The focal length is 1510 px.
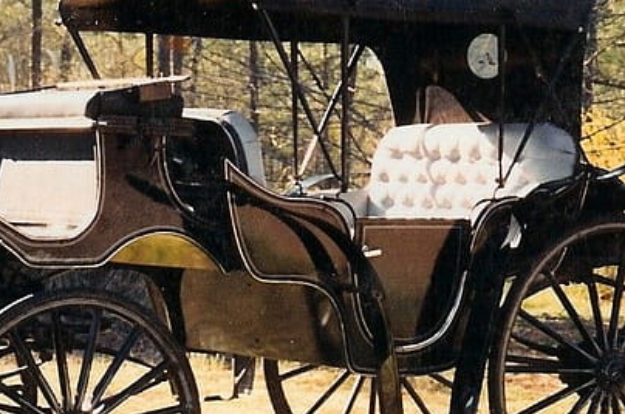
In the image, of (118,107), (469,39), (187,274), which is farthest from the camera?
(469,39)

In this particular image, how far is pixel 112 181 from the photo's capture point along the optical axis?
438cm

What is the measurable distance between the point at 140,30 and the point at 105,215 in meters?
1.60

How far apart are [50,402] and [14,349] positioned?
0.19 m

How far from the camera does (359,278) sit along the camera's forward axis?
4966mm

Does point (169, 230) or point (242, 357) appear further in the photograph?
point (242, 357)

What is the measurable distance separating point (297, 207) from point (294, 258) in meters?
0.17

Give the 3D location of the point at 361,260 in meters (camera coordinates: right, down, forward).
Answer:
(0.16, 0.17, 4.96)

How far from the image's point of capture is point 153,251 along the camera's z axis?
464 cm

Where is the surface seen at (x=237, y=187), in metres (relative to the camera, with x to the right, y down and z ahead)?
(-0.23, -0.06, 4.61)

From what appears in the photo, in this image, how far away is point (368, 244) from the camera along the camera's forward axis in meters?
5.29

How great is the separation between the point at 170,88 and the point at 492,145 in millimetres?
1722

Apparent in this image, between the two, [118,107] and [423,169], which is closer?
[118,107]

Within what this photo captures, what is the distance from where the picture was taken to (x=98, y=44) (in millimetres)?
24526

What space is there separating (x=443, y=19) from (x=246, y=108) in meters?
14.5

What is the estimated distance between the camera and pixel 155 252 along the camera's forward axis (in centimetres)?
465

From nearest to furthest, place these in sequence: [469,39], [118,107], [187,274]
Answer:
[118,107]
[187,274]
[469,39]

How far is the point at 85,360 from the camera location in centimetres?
436

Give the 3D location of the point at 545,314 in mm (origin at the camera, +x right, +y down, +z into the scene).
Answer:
(1930, 892, 12641)

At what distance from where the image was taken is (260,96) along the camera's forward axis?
2312cm

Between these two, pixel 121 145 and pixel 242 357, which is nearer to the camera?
pixel 121 145

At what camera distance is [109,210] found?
4.37 meters

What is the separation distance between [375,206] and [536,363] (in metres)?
1.22
